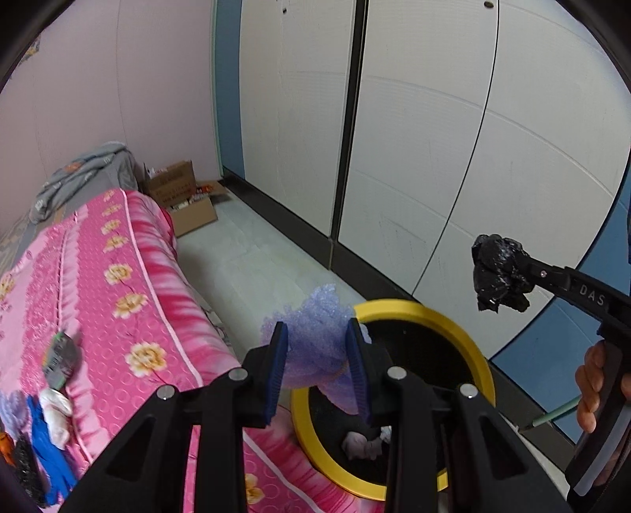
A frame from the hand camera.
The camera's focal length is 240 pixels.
1. checking depth order, the open cardboard box at x=182, y=197 or the yellow-rimmed black trash bin at x=469, y=347 nearer the camera?
yellow-rimmed black trash bin
2. checking depth order, the crumpled purple foam sheet at x=315, y=335 or the spot at pixel x=381, y=182 nearer the camera?
crumpled purple foam sheet at x=315, y=335
3. checking depth order, the spot at pixel x=503, y=248 or the pink floral cover at x=118, y=299 nearer the camera?
spot at pixel x=503, y=248
4. checking depth order, the spot at pixel x=273, y=448 or the spot at pixel x=164, y=175 nearer the camera?
spot at pixel x=273, y=448
5. checking depth order, the spot at pixel x=232, y=221 or the spot at pixel x=266, y=131 nearer the camera?
spot at pixel x=266, y=131
6. What's the depth to the spot at pixel x=461, y=155, in millimetres? A rough figure will do.
453
7. What is the distance between the pink floral cover at x=118, y=299 and the yellow-rimmed black trash bin at x=469, y=347, measured point to point, in millimetres? A rough figure will do.
505
